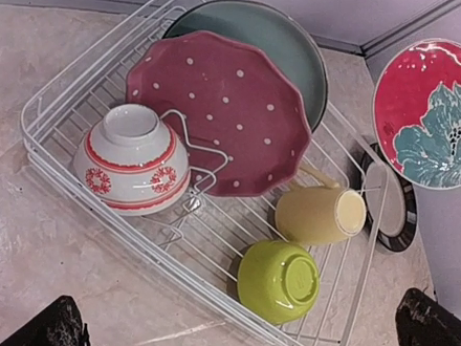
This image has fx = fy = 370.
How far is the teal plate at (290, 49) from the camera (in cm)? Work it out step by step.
Real size ≈ 16.3 cm
Edges: (195, 6), (328, 92)
Size in pixels = sqrt((328 - 195)^2 + (92 - 6)^2) = 158 px
Distance = focal length * real size / size in pixels = 370 * 16.3 / 158 = 38.2 cm
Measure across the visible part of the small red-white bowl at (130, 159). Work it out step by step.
Real size ≈ 9.6 cm
Edges: (95, 126), (175, 201)
Size in pixels = sqrt((175 - 95)^2 + (201 - 126)^2) = 110 px
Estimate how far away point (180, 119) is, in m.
0.380
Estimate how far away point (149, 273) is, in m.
0.377
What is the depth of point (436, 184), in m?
0.465
